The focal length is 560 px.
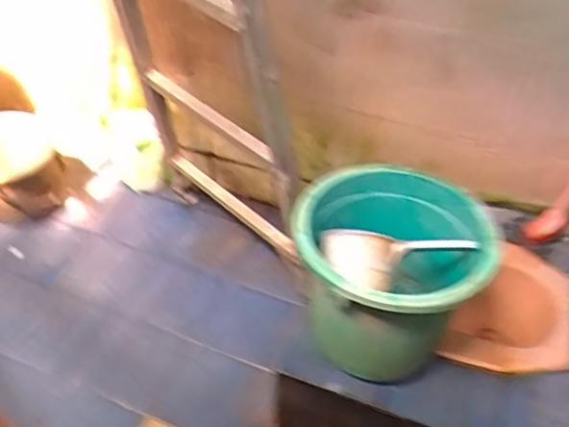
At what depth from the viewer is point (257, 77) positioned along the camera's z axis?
93.4cm

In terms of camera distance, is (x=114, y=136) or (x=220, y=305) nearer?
(x=220, y=305)

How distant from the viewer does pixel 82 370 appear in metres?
1.299

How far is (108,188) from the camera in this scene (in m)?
1.755

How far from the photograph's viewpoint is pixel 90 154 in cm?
172.6

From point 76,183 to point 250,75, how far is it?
98.5 cm

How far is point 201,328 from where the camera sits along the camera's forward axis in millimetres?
1412

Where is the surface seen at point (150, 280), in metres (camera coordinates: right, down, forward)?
(-0.365, 0.182, 1.533)

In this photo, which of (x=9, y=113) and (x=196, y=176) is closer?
(x=196, y=176)

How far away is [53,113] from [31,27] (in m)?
0.255

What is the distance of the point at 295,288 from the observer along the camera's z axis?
4.800 ft

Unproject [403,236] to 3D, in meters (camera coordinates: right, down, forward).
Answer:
(0.222, 0.042, 1.054)

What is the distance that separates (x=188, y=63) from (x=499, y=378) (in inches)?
40.96

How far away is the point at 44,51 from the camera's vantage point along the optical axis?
1691mm

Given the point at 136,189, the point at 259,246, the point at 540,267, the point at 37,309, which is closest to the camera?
the point at 540,267

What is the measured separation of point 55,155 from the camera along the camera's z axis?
170.9cm

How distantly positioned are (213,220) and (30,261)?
1.686 ft

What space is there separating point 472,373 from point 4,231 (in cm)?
127.0

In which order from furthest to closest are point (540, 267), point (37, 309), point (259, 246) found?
1. point (259, 246)
2. point (37, 309)
3. point (540, 267)

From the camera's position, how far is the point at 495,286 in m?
1.318

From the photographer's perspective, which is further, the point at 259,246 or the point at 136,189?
the point at 136,189

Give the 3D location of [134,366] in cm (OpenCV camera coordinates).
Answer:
(-35.5, 36.1, 132.7)

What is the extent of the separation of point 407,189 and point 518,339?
488 mm
